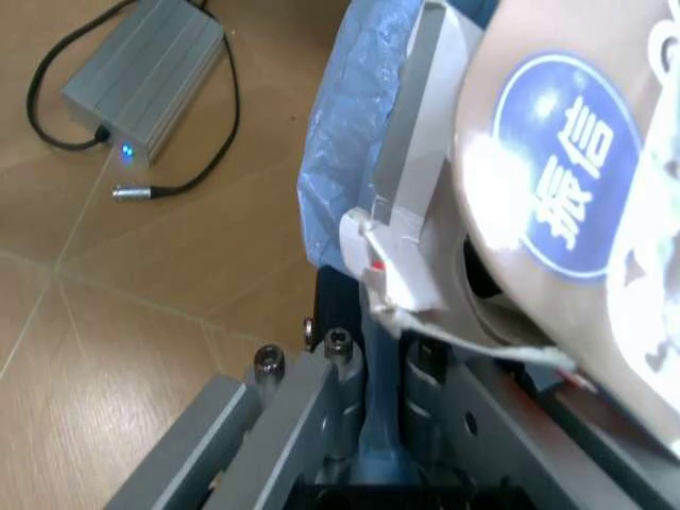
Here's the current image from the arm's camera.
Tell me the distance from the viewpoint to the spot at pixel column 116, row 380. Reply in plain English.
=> In this image, the depth of the spot at pixel column 116, row 380 is roughly 0.450 m.
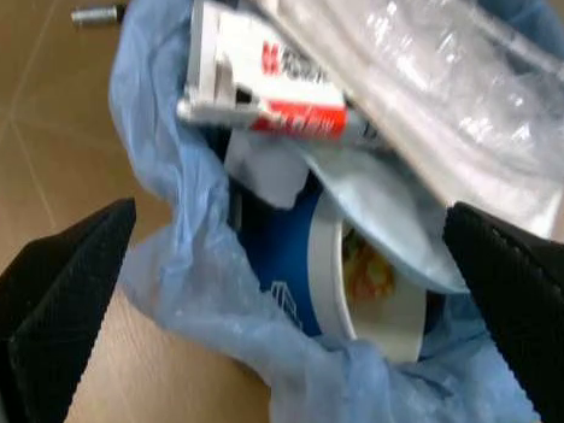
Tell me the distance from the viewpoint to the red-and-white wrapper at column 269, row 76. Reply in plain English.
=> In this image, the depth of the red-and-white wrapper at column 269, row 76 is roughly 0.162 m.
